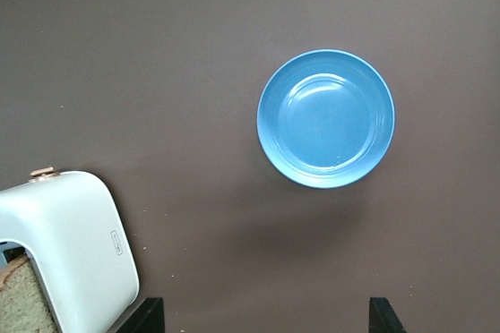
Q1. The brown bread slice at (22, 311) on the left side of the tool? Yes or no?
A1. yes

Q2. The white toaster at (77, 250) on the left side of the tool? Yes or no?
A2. yes

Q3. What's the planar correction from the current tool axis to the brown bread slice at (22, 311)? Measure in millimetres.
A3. left 277 mm; down 105 mm

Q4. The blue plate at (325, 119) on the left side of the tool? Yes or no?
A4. no

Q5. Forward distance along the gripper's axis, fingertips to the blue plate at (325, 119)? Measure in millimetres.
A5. 366 mm

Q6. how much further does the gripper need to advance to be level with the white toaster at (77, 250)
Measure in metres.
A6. 0.258 m

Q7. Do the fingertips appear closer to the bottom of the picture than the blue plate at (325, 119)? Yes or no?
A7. yes

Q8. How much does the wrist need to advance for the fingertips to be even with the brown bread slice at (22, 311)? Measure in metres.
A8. 0.197 m

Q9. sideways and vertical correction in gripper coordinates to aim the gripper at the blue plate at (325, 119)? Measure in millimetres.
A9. right 63 mm; up 109 mm

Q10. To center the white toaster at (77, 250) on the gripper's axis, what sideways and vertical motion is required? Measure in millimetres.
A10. left 253 mm; down 58 mm

